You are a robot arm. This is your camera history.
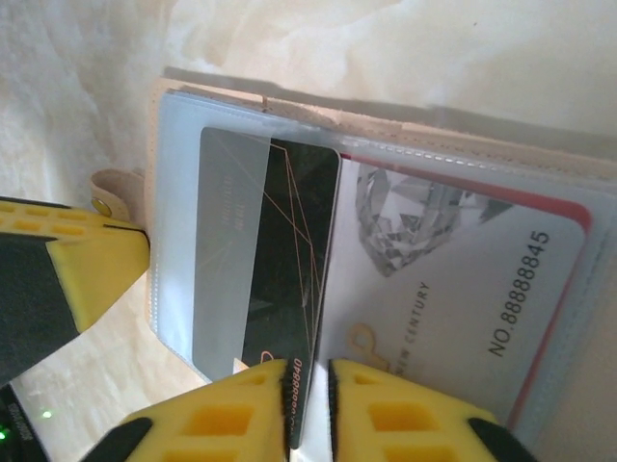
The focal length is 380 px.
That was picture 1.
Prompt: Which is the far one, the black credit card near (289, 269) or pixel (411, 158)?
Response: black credit card near (289, 269)

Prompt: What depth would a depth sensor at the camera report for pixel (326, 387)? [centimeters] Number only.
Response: 9.8

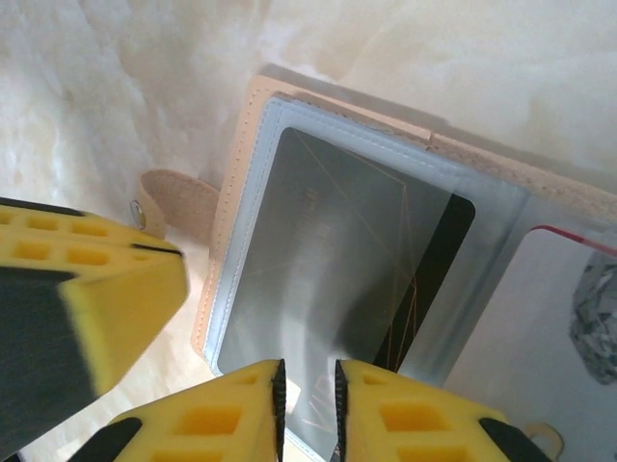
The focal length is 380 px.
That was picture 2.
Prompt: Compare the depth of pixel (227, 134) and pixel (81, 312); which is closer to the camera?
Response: pixel (81, 312)

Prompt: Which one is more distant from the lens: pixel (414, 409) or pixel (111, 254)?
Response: pixel (111, 254)

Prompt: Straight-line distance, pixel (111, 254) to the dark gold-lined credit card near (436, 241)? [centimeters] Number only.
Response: 8.5

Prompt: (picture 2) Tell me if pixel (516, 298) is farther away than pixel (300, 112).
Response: nope

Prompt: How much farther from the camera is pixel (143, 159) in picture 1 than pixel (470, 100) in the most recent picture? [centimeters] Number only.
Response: 7.1

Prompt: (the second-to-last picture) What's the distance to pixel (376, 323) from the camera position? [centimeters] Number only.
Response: 8.5

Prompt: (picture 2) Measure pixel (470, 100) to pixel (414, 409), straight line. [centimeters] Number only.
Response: 6.7

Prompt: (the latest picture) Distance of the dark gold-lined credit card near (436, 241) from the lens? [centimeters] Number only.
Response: 8.7

